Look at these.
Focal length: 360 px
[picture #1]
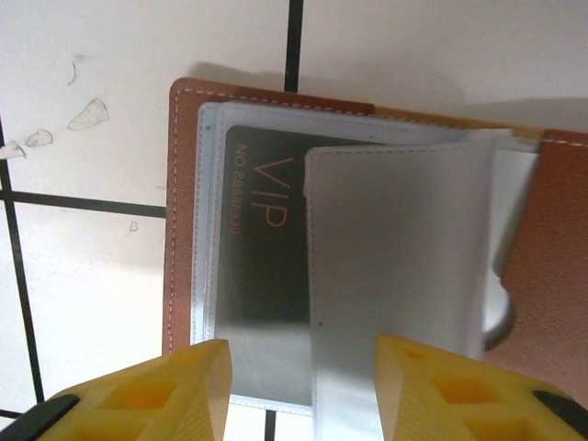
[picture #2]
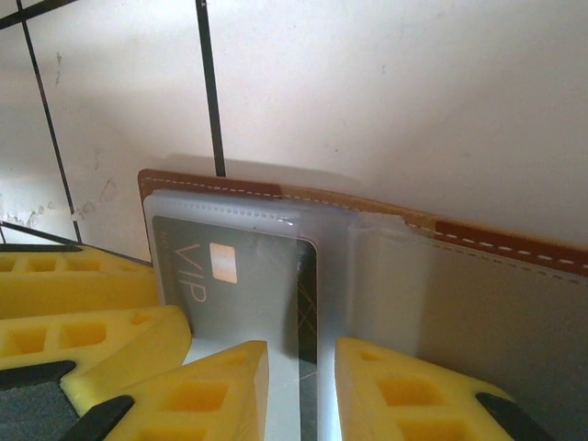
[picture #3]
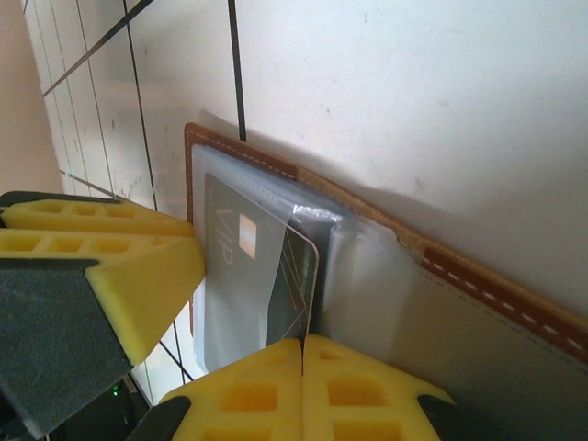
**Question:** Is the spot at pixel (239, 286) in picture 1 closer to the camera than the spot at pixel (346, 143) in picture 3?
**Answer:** No.

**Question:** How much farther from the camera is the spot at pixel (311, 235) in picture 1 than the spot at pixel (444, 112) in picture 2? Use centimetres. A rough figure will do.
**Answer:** 2 centimeters.

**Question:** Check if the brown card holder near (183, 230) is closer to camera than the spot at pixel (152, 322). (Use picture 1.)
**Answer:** Yes.

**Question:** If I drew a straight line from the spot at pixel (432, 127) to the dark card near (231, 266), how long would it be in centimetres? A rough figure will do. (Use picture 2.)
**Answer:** 6 centimeters.

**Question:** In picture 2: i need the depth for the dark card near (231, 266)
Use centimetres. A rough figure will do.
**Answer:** 10 centimeters.

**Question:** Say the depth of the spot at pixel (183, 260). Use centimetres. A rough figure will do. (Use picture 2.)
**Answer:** 11 centimeters.

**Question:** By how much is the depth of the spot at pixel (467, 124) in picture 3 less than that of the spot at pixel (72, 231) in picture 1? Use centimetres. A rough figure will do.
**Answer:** 7 centimeters.

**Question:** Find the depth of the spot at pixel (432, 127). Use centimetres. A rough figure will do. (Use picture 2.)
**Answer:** 8 centimeters.

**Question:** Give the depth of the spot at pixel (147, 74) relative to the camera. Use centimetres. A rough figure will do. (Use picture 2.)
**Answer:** 12 centimeters.

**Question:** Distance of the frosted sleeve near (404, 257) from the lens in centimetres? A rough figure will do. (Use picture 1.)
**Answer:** 9 centimeters.

